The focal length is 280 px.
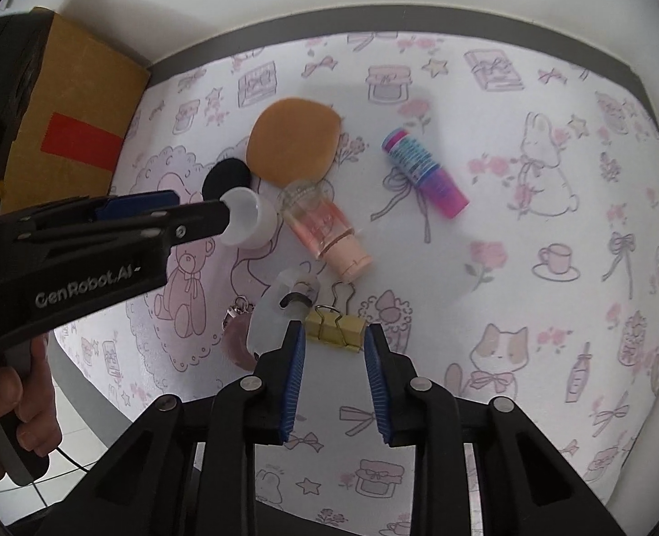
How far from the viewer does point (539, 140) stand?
12.3 centimetres

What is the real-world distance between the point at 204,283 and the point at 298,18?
24.5 centimetres

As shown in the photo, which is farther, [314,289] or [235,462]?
[314,289]

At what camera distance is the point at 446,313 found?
0.14 m

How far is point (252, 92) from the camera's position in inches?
7.24

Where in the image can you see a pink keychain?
(240, 331)

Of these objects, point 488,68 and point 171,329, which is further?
point 171,329

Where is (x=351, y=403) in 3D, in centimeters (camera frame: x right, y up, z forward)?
(1.3, -8.0, 15.2)

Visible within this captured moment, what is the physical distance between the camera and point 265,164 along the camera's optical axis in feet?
0.53

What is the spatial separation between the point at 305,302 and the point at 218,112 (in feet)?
0.56

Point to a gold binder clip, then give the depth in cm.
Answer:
(337, 329), 14.5 cm

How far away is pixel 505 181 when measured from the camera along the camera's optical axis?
13.1 centimetres

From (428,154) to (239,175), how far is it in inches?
4.66

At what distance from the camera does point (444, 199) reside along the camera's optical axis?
131 mm

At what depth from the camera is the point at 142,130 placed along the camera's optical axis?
22.7 cm

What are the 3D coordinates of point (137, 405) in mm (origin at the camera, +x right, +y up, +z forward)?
(-198, -144, 213)

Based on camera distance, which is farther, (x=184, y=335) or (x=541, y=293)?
(x=184, y=335)

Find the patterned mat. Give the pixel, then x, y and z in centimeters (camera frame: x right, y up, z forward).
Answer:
(557, 245), at (13.0, 1.2, 12.0)

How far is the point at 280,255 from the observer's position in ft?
0.55

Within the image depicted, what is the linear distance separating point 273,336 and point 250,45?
249 millimetres
